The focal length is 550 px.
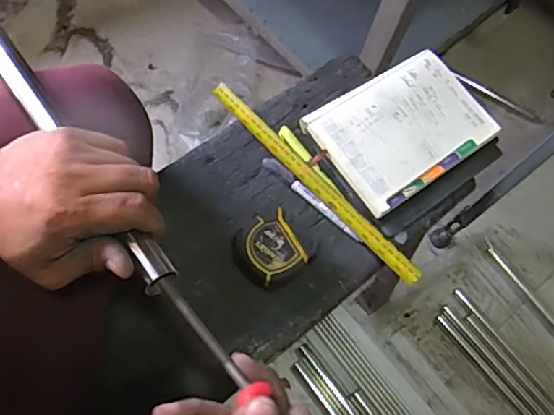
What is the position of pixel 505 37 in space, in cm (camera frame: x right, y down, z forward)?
(51.0, -37.9, 123.9)

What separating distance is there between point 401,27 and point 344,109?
0.209 m

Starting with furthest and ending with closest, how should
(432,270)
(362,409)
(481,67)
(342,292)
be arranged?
(481,67), (432,270), (362,409), (342,292)

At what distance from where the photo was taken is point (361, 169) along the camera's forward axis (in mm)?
646

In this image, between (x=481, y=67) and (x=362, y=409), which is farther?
(x=481, y=67)

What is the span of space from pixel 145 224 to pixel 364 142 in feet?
1.155

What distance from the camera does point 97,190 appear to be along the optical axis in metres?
0.363

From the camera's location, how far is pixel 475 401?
38.24 inches

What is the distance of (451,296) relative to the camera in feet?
3.391

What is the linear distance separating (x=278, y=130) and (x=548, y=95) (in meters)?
0.796

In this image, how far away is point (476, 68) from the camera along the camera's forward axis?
1.196m

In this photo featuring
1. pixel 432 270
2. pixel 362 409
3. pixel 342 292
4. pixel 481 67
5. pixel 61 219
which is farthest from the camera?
pixel 481 67

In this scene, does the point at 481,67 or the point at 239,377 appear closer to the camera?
the point at 239,377

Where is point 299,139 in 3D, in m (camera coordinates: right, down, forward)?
(0.027, -0.082, 0.669)

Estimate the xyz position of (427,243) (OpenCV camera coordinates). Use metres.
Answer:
(0.290, 0.069, 1.064)

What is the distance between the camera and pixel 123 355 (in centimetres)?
54.7

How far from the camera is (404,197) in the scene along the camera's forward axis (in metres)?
0.647

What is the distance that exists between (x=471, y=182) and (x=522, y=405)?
513mm

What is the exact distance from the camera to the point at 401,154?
2.154 feet

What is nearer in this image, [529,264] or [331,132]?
[331,132]

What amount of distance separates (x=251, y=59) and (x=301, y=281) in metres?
0.670

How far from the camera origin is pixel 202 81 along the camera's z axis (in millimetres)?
1156

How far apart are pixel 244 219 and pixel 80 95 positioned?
22.5 cm
